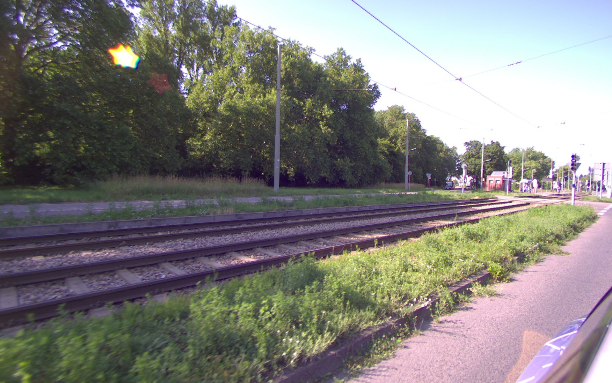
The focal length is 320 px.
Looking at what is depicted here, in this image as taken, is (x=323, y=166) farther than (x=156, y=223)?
Yes

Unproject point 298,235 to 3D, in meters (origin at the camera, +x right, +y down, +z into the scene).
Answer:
(-0.09, 1.09, 7.59)

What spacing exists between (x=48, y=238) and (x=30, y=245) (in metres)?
0.36

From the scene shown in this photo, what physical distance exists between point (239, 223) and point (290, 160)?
30.9 meters

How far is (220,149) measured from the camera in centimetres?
3809

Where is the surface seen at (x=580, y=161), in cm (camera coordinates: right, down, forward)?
(1899, -177, 2154)

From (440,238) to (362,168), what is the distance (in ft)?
143

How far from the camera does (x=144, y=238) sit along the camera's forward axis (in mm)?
6584

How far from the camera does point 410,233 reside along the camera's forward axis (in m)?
8.46

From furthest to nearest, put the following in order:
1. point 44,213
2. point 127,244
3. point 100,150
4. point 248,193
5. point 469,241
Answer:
point 100,150 > point 248,193 > point 44,213 > point 469,241 > point 127,244

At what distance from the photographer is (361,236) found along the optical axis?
8.60 meters

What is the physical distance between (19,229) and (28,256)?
2300 mm

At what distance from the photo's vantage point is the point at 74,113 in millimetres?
19512

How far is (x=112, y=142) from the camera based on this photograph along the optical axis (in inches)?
838

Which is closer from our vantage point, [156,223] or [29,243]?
[29,243]

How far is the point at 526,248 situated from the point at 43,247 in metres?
10.0

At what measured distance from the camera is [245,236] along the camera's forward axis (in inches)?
305

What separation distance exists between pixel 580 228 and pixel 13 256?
53.2ft

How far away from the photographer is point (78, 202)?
1219cm

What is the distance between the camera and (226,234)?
794cm

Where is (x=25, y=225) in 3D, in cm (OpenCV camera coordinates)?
(-627, 82, 717)

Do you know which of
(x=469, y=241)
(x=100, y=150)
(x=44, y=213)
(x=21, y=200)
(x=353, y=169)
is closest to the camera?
(x=469, y=241)

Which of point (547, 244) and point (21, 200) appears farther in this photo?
point (21, 200)
